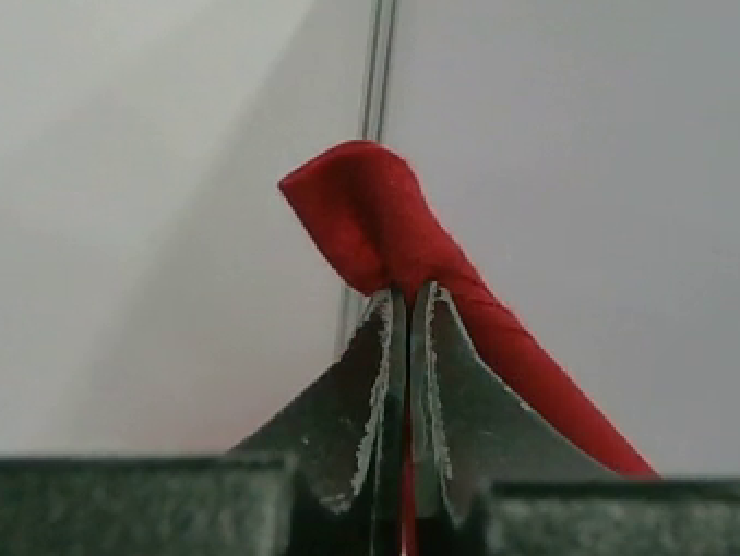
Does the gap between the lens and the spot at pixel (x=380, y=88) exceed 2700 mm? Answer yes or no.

No

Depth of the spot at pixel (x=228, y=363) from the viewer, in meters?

1.170 m

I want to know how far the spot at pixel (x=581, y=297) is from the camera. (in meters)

1.064 m

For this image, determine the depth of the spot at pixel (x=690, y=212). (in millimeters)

953 mm

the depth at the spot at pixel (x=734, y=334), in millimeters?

945 mm

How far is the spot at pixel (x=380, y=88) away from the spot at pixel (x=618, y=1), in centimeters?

37.7 cm

